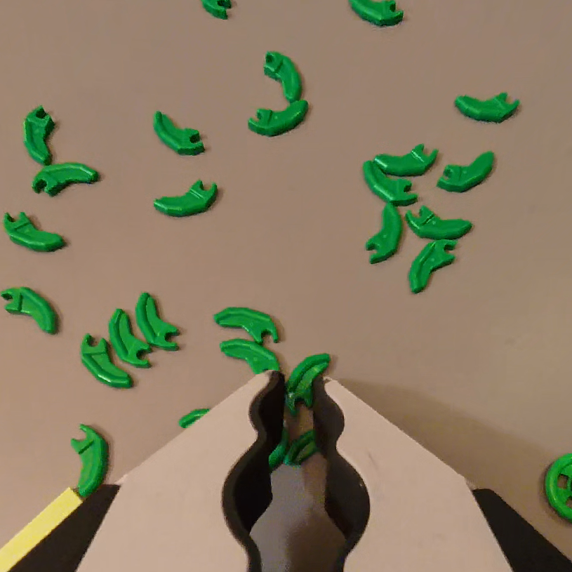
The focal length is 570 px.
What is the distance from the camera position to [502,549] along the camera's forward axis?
0.075 m

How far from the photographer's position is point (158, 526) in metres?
0.081

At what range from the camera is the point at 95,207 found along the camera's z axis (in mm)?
184

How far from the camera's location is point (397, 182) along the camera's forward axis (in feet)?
0.593

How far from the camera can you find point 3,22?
0.216m
